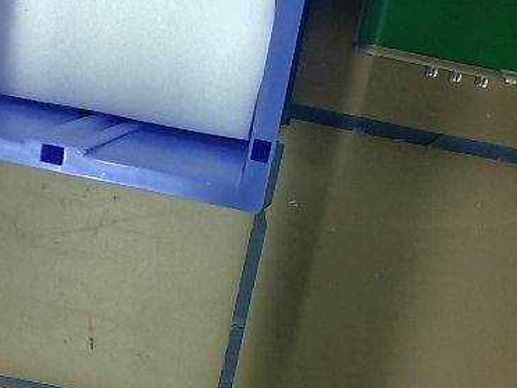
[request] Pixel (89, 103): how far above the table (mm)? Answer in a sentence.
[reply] Relative to the table, the height of pixel (89, 103) is 35 mm.
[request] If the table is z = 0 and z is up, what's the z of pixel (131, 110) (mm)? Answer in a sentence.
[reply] Pixel (131, 110) is 35 mm above the table.
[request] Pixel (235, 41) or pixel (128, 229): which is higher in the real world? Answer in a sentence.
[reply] The one that's higher is pixel (235, 41).
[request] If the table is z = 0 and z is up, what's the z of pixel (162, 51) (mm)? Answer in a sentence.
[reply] Relative to the table, the height of pixel (162, 51) is 34 mm.
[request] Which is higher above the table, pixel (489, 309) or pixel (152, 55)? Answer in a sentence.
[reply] The one that's higher is pixel (152, 55).
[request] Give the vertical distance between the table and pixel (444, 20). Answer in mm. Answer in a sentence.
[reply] Pixel (444, 20) is 72 mm above the table.
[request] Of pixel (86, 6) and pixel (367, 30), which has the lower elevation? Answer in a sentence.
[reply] The one that's lower is pixel (86, 6).
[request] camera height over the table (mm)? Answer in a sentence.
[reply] The camera is 436 mm above the table.
